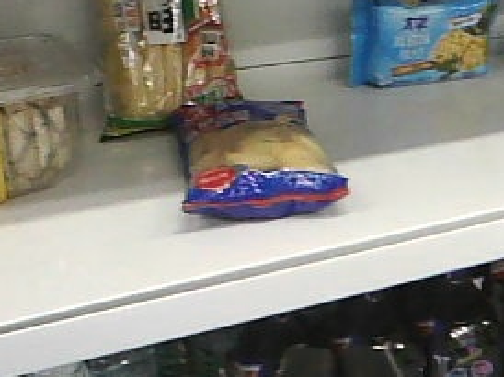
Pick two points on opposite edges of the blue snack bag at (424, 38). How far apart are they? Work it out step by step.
Physical size ≈ 14.0 cm
Endpoints: (352, 42), (488, 36)
Apparent size = sqrt((488 - 352)^2 + (42 - 36)^2) = 136 px
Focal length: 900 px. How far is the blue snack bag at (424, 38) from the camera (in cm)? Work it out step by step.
Depth = focal length * physical size / apparent size = 900 * 14.0 / 136 = 92.6 cm
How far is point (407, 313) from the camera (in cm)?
81.2
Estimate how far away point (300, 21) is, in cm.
91.4
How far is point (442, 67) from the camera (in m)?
0.910
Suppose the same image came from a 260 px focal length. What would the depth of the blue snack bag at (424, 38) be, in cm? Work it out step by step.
Depth = focal length * physical size / apparent size = 260 * 14.0 / 136 = 26.8 cm
